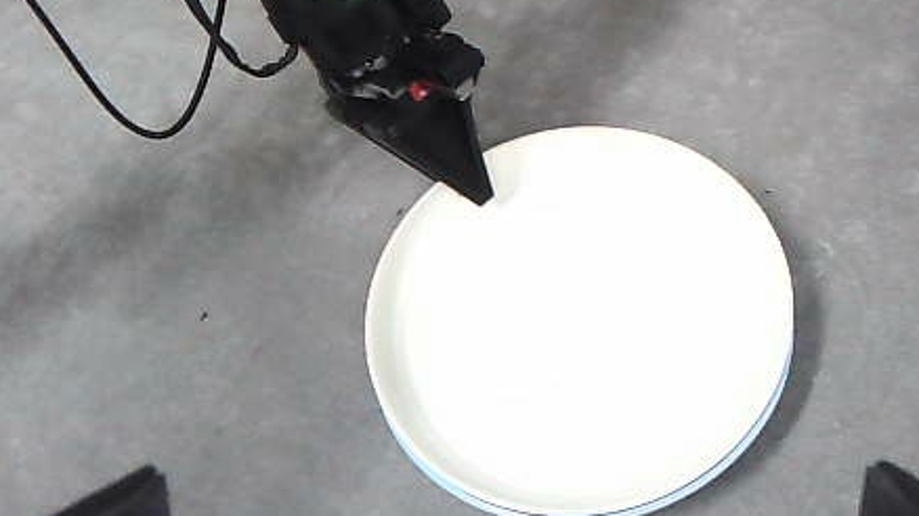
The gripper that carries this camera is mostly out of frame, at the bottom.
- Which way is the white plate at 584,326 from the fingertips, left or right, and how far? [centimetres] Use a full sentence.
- Lining my fingers up with the white plate at 584,326 takes a sideways move of 3.5cm right.
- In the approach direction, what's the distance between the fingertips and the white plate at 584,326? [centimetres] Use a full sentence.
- The fingertips would come level with the white plate at 584,326 after a forward move of 32.3cm.
